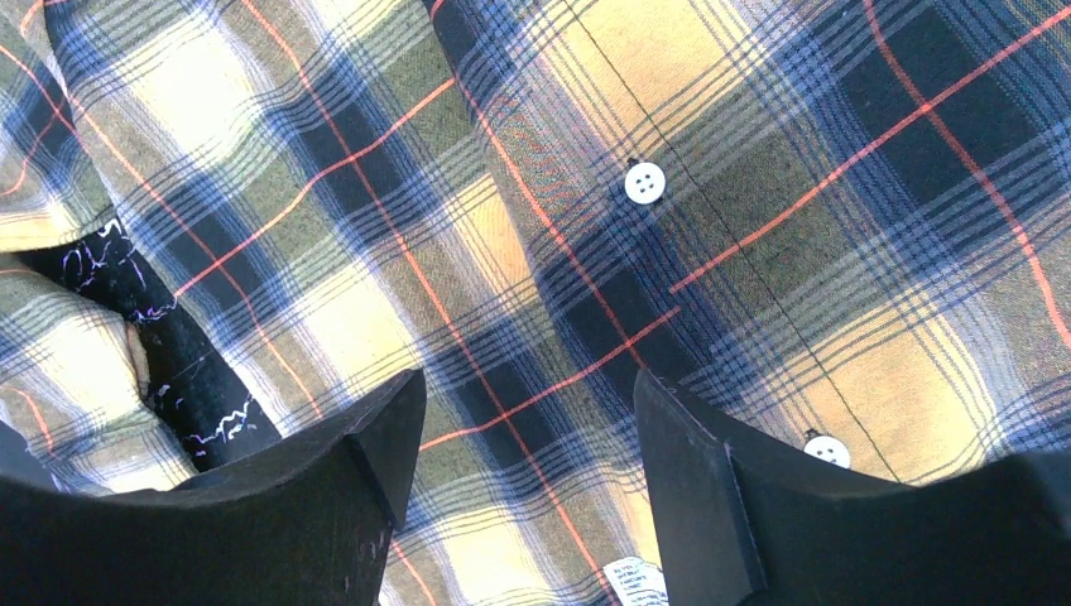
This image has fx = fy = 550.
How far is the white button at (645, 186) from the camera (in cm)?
17.4
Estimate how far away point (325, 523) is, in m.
0.079
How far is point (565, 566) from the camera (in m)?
0.251
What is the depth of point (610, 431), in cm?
20.0
